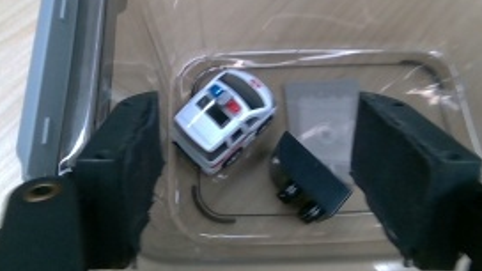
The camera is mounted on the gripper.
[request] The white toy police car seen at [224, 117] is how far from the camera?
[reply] Roughly 210 millimeters
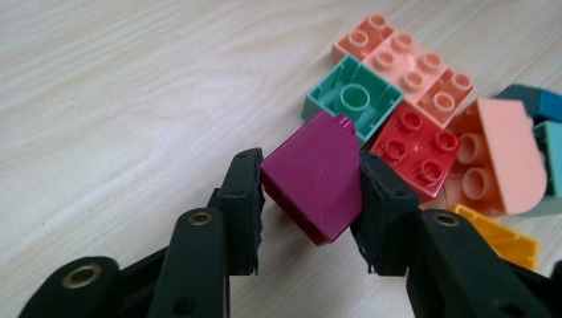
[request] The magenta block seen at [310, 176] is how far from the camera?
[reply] Roughly 90 millimeters
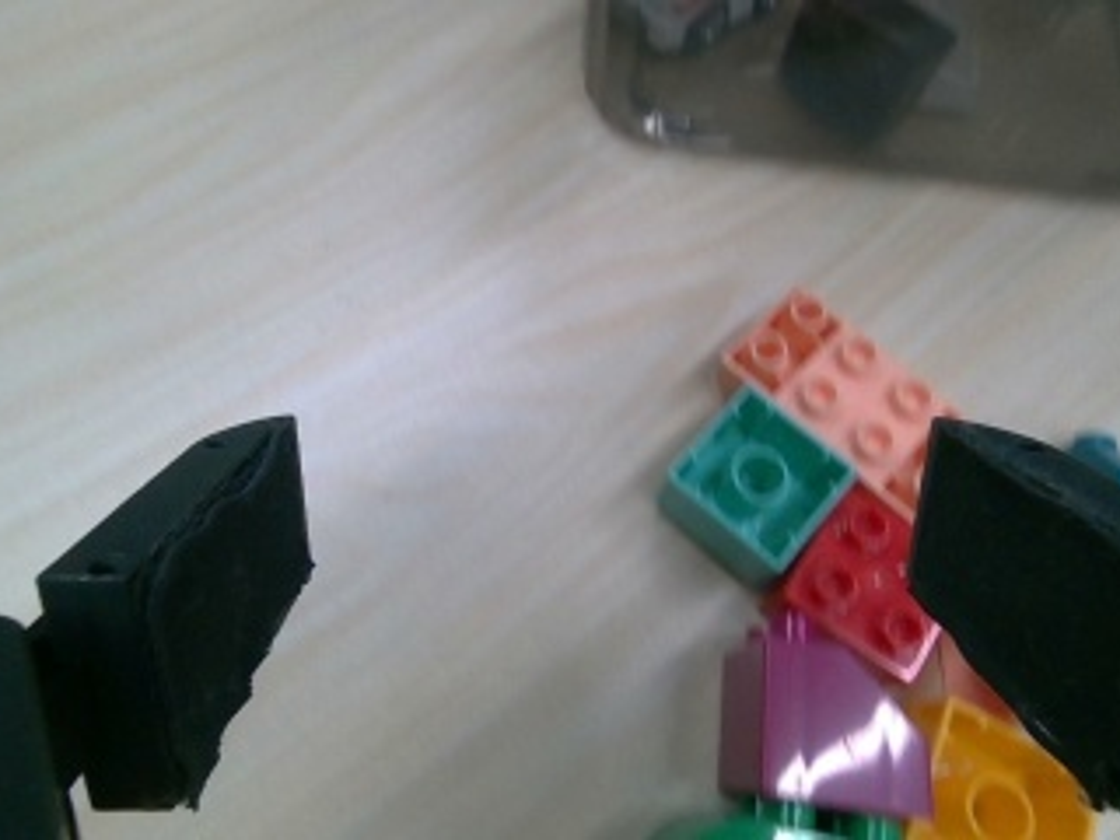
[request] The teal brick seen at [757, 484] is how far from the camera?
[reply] Roughly 179 millimeters
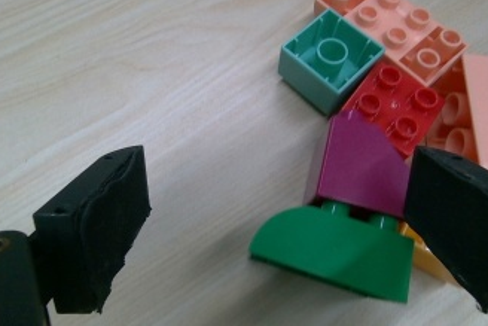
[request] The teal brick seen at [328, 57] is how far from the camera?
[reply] Roughly 143 millimeters
